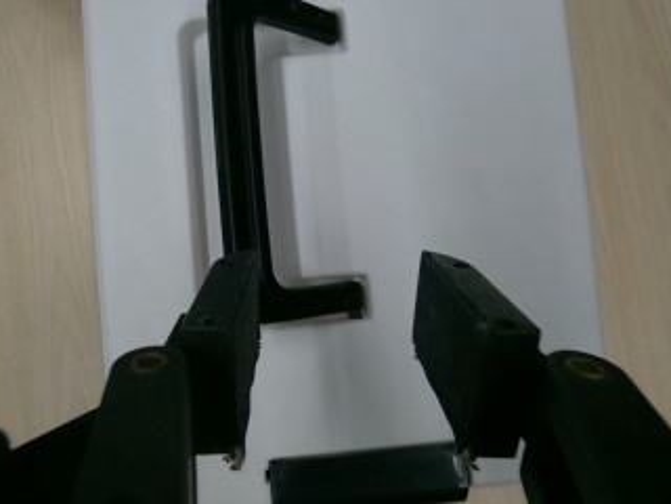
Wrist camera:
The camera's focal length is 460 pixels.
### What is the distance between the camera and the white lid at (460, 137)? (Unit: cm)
16.5 cm.

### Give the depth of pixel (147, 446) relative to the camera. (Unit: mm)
52 mm.

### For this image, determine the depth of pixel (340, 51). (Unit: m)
0.161 m.

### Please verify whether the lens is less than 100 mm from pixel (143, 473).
Yes.

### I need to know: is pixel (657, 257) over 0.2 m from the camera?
Yes.

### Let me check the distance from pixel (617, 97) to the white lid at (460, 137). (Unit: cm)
23.6 cm.

